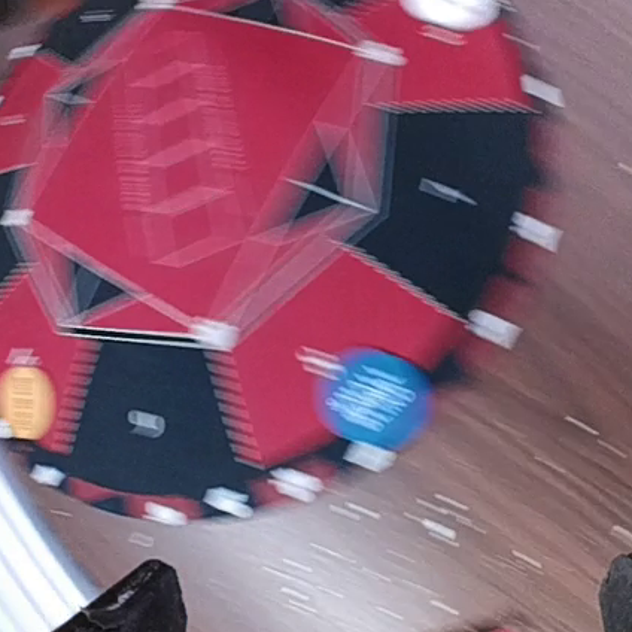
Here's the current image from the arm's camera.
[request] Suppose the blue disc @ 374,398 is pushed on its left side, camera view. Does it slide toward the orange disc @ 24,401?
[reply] no
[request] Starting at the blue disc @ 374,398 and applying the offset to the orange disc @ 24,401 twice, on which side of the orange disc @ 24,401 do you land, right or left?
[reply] left
